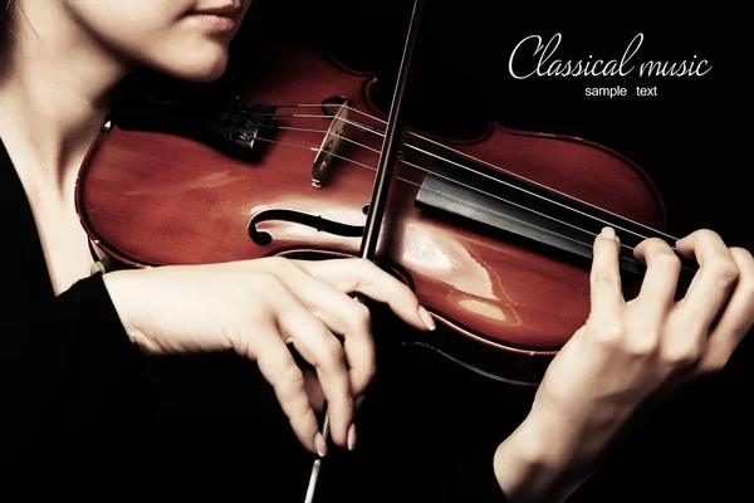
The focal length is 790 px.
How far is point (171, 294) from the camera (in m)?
0.36
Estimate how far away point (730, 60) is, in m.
0.51
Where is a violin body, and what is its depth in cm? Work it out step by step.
Location: (333, 200)
Opposite edges: (87, 155), (660, 225)
Size in pixels = sqrt((660 - 87)^2 + (225 - 155)^2) = 577 px
True size: about 32.5 cm
Depth = focal length * true size / size in pixels = 790 * 32.5 / 577 = 44.5 cm
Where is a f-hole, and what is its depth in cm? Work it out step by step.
Location: (300, 220)
Opposite edges: (249, 223), (363, 226)
Size in pixels = sqrt((363 - 249)^2 + (226 - 223)^2) = 114 px
True size: about 6.4 cm
Depth = focal length * true size / size in pixels = 790 * 6.4 / 114 = 44.4 cm
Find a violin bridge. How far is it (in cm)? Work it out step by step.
Location: (329, 146)
Opposite edges: (314, 186), (347, 102)
Size in pixels = sqrt((347 - 314)^2 + (186 - 102)^2) = 90 px
True size: about 5.3 cm
Depth = focal length * true size / size in pixels = 790 * 5.3 / 90 = 46.5 cm
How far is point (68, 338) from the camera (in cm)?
35.7
